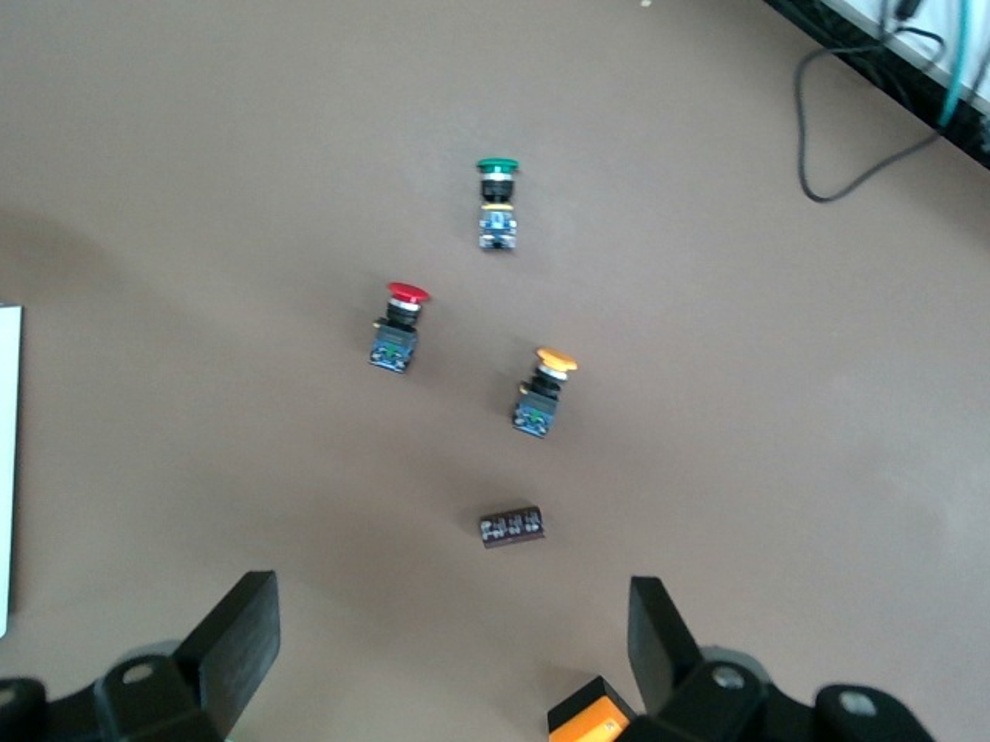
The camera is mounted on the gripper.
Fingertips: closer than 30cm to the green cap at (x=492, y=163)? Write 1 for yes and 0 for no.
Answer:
0
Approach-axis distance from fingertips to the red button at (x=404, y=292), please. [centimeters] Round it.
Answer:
39
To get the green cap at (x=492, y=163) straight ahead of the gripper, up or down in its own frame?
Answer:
up
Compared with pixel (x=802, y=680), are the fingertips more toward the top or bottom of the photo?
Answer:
top
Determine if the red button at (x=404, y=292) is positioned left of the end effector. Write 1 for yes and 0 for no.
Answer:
1
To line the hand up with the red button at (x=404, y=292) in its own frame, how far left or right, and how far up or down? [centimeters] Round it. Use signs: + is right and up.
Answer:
-7, 9
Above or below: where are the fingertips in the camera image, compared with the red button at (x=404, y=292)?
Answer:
below
